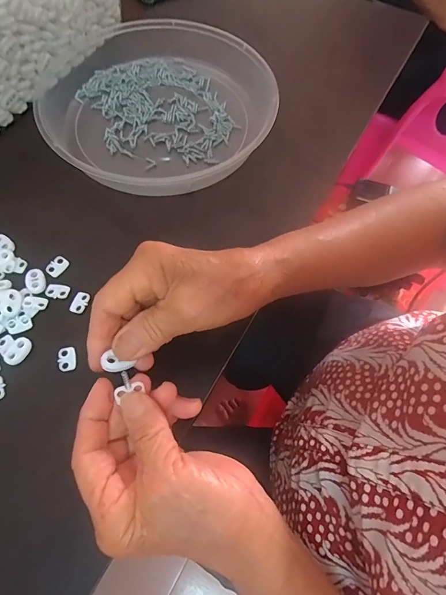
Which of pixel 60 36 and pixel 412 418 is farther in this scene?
pixel 60 36

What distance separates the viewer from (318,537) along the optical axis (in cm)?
28.8

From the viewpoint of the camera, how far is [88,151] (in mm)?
377

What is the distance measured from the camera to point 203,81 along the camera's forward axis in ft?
1.390

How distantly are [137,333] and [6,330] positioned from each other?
0.138 meters

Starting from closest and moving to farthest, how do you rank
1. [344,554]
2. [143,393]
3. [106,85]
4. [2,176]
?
[143,393] → [344,554] → [2,176] → [106,85]

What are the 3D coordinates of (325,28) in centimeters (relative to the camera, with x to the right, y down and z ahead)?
(14.4, -37.9, 51.8)

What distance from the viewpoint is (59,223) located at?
0.350 metres

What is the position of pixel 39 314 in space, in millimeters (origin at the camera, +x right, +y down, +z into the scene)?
(-152, 14, 304)

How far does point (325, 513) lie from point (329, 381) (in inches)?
4.35

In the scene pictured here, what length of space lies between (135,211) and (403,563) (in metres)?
0.329

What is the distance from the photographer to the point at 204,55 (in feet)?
1.437

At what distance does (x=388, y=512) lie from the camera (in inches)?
9.01

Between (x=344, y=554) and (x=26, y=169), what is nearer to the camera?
(x=344, y=554)

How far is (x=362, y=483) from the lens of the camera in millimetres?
252

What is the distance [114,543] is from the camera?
0.604 ft

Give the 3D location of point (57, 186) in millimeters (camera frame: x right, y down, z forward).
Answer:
(-167, -112, 371)

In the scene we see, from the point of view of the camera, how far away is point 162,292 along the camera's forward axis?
0.224m

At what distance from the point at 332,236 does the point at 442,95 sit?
2.107 ft

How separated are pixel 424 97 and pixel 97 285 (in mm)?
790

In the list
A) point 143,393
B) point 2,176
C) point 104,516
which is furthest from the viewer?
point 2,176

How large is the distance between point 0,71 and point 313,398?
0.435m

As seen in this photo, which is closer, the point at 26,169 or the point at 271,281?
the point at 271,281
